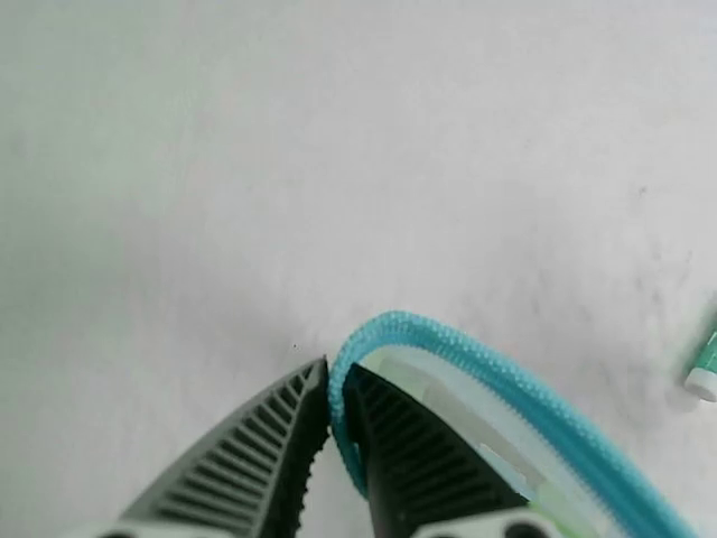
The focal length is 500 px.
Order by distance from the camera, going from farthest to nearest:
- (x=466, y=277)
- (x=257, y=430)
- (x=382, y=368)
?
(x=466, y=277), (x=382, y=368), (x=257, y=430)

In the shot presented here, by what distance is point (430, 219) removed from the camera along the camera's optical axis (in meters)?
0.322

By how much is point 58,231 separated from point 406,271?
21.5 cm

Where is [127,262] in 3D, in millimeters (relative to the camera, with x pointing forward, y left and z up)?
(310, 142, 3)

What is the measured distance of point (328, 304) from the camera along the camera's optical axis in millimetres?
311

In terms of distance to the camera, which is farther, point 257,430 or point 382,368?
point 382,368

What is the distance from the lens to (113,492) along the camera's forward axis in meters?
0.288

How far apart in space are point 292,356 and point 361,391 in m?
0.192

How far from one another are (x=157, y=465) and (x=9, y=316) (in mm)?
126

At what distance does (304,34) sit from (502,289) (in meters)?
0.214

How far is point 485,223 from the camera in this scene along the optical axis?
0.323 meters

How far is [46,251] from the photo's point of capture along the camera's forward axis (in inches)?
12.20

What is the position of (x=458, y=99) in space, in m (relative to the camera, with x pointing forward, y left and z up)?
(0.338, -0.066, 0.113)

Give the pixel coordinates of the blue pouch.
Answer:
(503, 370)

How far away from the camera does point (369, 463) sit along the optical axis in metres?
0.099

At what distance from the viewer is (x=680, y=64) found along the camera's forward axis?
34.9cm

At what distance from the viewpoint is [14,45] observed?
33.2 centimetres
